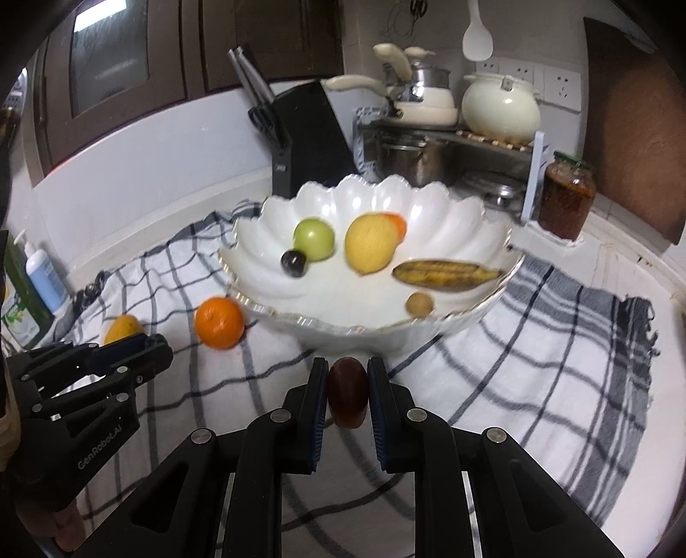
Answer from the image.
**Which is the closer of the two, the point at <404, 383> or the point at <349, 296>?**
the point at <404, 383>

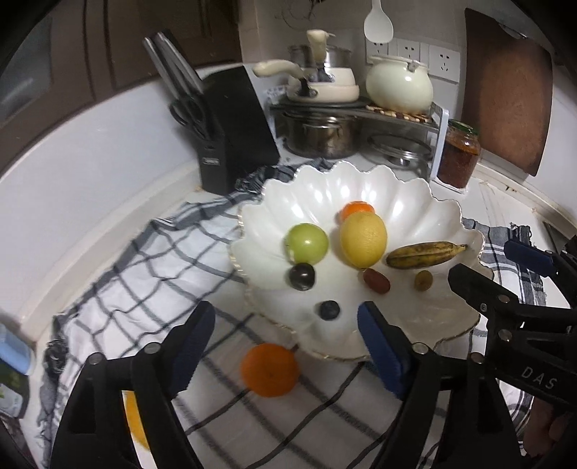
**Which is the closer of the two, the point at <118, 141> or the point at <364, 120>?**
the point at <118, 141>

